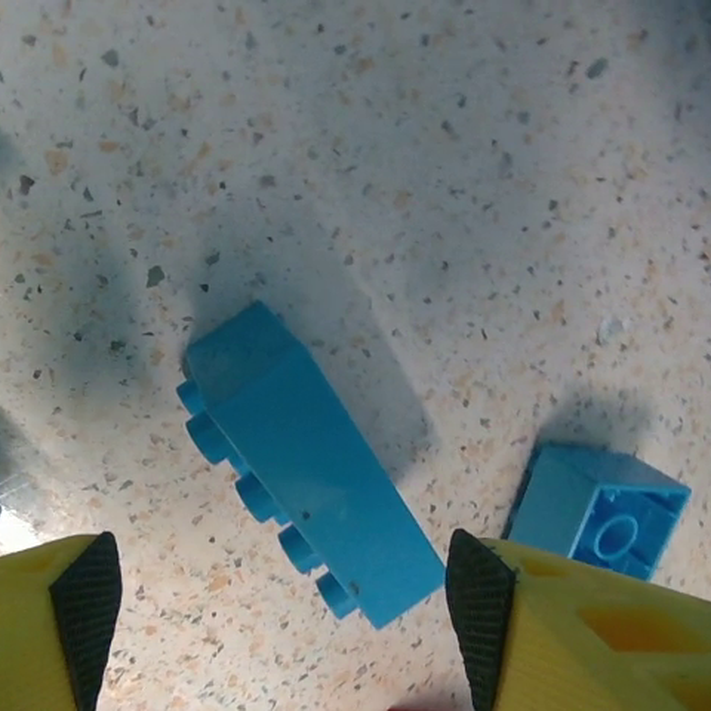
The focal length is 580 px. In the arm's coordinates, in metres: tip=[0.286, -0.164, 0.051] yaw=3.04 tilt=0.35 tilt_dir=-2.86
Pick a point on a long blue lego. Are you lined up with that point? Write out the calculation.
Long blue lego: at (298, 459)
Going straight down, the gripper lands at: (261, 519)
Gap right in the image ≈ 0.005 m
Gap up in the image ≈ 0.014 m
Image right, in the arm's axes = (cos(yaw), sin(yaw)) = (cos(3.04), sin(3.04)) = (-0.995, 0.101)
Image up, in the arm's axes = (-sin(yaw), cos(yaw)) = (-0.101, -0.995)
Move = gap right × image right + gap up × image up = 0.005 × (-0.995, 0.101) + 0.014 × (-0.101, -0.995) = (-0.006, -0.013) m
New position = tip + move = (0.286, -0.164) + (-0.006, -0.013) = (0.280, -0.177) m
Length of the move = √((-0.006)² + (-0.013)²) = 0.014 m
Lined up (within 0.02 m)? 0.014 < 0.02, so yes
